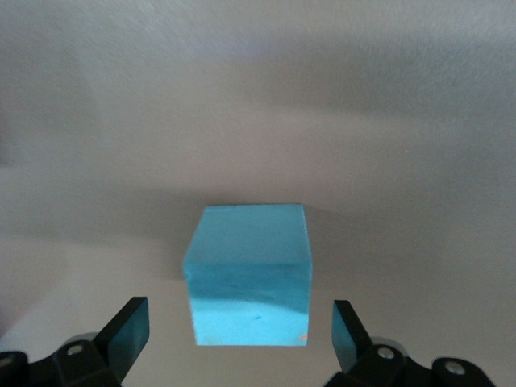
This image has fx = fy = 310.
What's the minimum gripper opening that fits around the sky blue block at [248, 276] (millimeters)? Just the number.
62
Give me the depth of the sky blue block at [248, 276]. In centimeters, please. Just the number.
15.2
